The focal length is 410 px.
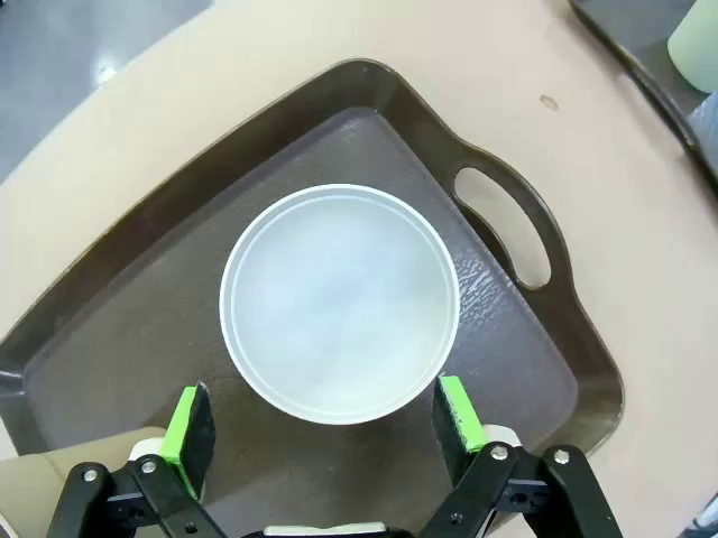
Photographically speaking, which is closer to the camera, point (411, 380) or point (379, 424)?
point (411, 380)

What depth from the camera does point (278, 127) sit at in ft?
0.80

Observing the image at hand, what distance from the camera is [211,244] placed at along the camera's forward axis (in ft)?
0.82

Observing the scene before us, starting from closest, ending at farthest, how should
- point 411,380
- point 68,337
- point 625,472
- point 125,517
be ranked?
point 125,517 → point 411,380 → point 625,472 → point 68,337

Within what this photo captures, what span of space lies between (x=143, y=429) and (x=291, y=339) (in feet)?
0.38

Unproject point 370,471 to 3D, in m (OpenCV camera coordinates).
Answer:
(0.012, 0.116, 0.226)

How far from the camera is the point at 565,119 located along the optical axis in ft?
0.82

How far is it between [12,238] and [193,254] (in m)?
0.19

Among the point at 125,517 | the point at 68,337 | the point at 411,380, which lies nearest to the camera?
the point at 125,517

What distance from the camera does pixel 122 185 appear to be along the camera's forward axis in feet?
0.86

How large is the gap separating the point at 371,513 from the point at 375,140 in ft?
0.78

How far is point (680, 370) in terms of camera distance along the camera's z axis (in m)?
0.22

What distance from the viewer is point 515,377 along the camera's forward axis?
22.8 centimetres

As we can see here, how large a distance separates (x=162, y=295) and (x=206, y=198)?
0.07 metres

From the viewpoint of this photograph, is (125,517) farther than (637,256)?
No

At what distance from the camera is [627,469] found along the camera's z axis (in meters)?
0.22

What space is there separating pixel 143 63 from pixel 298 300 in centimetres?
24.8

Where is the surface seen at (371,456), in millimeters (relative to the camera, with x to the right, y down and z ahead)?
(13, 107, 227)

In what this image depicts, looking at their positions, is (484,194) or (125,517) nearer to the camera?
(125,517)

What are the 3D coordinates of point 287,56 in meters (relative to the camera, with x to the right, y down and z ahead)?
(-0.046, -0.164, 0.268)

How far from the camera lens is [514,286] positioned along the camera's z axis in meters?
0.23

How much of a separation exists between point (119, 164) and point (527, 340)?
310mm

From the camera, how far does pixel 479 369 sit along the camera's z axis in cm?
23.0
